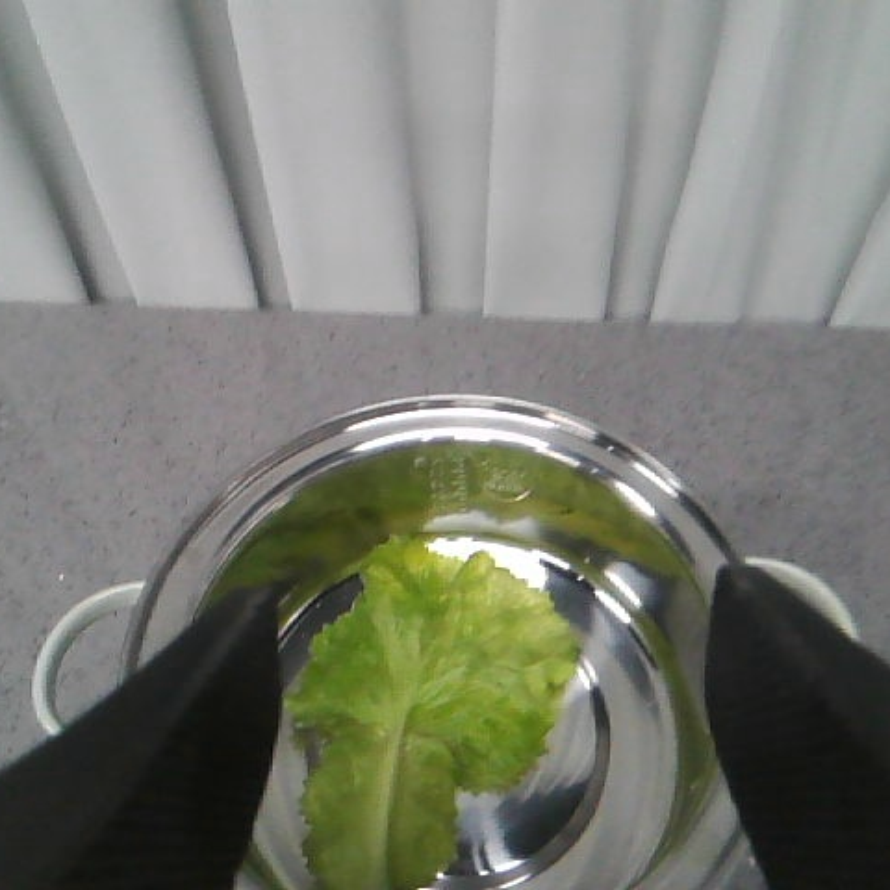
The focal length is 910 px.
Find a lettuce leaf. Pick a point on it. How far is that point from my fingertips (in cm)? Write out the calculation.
Where the fingertips would meet: at (490, 633), depth ≈ 12.0 cm
Lettuce leaf: at (429, 694), depth ≈ 38.9 cm
Ahead = object depth - fingertip depth = 38.9 - 12.0 = 26.9 cm
Right of the fingertips ≈ -2.5 cm
Down from the fingertips ≈ 9.3 cm
Total distance = sqrt(ahead^2 + right^2 + down^2) = sqrt(26.9^2 + (-2.5)^2 + 9.3^2) = 28.6 cm
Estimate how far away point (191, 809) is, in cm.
8.7
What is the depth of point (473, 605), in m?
0.424
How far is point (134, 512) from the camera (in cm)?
54.8
